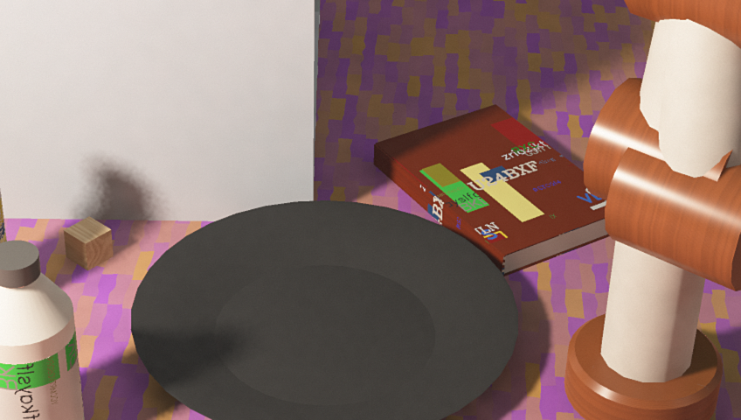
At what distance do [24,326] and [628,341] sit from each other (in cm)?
37.4

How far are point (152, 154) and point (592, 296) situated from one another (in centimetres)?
33.6

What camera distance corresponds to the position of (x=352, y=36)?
4.902ft

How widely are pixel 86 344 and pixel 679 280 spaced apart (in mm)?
403

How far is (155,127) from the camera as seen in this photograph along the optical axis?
1.206 meters

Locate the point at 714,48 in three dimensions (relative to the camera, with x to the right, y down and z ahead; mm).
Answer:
(192, -90, 929)

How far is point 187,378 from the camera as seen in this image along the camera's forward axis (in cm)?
108.2

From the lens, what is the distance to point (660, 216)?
0.957m

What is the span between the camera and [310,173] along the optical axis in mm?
1230

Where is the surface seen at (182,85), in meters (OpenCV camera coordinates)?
(-0.134, -0.089, 1.186)

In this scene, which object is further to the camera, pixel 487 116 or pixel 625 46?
pixel 625 46

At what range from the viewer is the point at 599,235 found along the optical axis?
124.6 cm

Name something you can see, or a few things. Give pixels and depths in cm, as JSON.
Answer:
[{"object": "cube", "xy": [88, 243], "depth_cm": 118.8}]

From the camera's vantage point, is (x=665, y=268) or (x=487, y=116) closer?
(x=665, y=268)

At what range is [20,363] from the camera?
98.4cm

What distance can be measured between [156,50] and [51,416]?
11.31 inches

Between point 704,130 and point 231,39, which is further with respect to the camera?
point 231,39

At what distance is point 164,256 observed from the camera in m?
1.178
